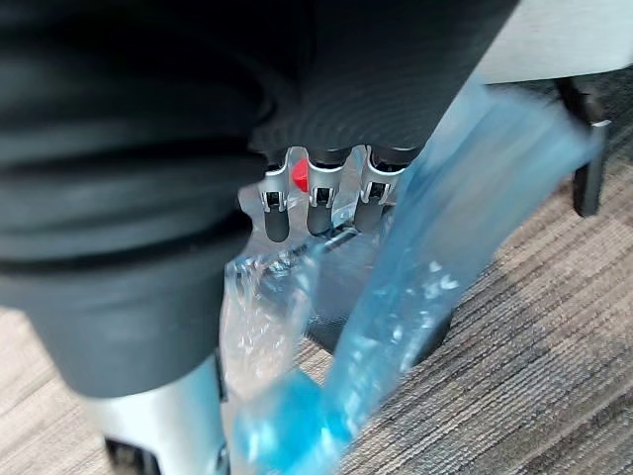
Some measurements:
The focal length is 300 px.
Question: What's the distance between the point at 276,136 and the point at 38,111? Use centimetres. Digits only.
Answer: 4.6

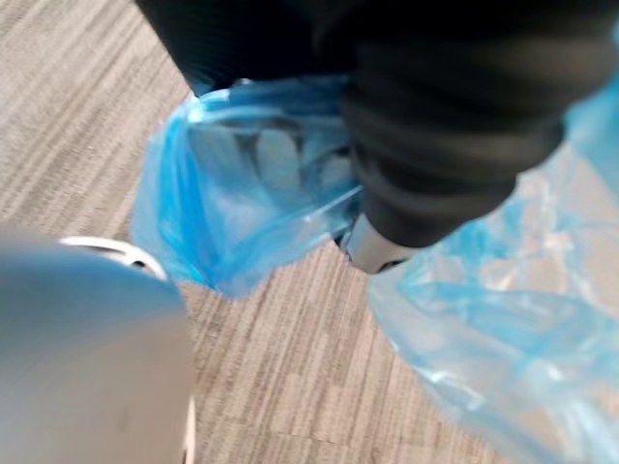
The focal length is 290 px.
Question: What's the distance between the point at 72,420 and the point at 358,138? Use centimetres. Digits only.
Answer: 17.1

